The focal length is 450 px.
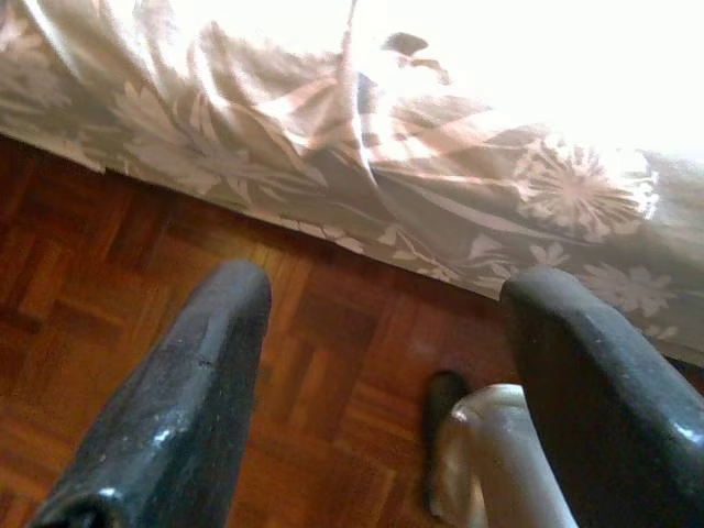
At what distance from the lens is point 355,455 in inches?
26.48

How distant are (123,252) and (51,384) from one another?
0.25m

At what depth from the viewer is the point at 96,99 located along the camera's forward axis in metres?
0.39

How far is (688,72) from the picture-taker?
0.863 feet

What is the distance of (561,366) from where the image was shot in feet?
0.25

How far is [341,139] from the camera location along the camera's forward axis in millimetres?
310

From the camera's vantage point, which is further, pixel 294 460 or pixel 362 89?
pixel 294 460

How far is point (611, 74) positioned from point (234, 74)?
0.817 feet

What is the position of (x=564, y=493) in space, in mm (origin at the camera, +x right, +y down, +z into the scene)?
(37, 40, 77)

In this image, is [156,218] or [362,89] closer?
[362,89]

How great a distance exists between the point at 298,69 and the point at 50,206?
70.5cm

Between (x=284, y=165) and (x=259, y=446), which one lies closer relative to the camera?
(x=284, y=165)

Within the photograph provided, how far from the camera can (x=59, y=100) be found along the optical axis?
0.42 metres

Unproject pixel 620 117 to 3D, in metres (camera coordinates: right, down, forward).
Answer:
(0.164, -0.088, 0.267)

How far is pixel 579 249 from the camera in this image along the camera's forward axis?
322 mm

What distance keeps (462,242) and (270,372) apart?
1.419 feet

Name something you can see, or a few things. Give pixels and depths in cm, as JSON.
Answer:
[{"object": "floor", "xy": [99, 297], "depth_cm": 75.1}]

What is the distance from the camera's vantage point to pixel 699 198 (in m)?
0.26
